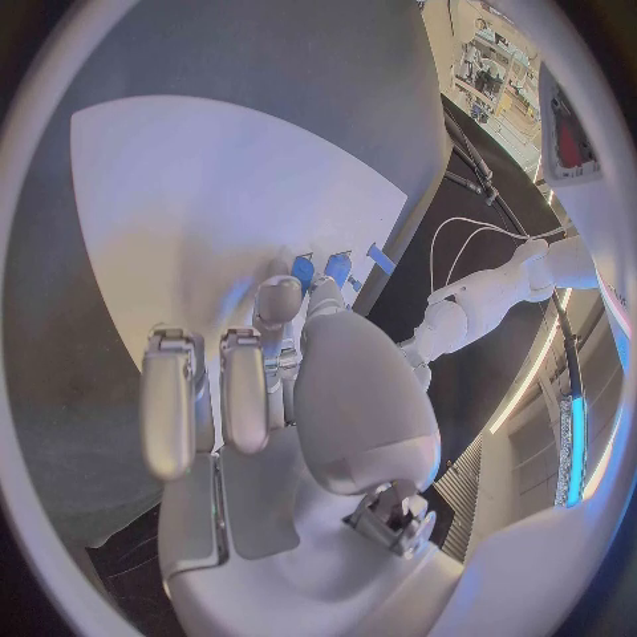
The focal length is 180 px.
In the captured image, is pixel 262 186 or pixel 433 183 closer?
pixel 262 186

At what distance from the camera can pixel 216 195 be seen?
0.070 meters

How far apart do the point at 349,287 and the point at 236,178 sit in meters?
0.241

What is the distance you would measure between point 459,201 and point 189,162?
2.568 ft

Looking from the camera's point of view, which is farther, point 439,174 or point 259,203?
point 439,174

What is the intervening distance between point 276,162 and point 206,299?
7.6cm

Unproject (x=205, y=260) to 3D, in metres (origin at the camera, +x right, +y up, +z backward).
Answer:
(-0.057, 0.024, -0.084)

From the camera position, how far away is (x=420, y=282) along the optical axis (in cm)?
62.6

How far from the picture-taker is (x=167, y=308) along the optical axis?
0.080 m

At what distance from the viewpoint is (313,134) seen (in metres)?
0.087

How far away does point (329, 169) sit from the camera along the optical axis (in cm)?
11.3

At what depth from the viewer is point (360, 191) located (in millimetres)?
158

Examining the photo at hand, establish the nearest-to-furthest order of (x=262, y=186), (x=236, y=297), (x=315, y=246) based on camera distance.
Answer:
1. (x=262, y=186)
2. (x=236, y=297)
3. (x=315, y=246)

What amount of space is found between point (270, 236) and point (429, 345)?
0.358 metres

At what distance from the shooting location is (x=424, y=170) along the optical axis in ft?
0.892

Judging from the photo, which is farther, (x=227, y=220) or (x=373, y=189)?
(x=373, y=189)

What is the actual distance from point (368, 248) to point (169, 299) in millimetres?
255

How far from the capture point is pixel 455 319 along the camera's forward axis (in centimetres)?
28.4

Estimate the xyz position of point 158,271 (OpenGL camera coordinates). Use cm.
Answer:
(-7.3, 1.7, -6.6)

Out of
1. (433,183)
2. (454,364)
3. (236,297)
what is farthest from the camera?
(454,364)

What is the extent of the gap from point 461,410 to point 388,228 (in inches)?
38.91

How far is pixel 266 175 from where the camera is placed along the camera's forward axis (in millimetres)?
83

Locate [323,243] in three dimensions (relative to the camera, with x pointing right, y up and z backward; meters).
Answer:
(0.010, 0.055, -0.162)
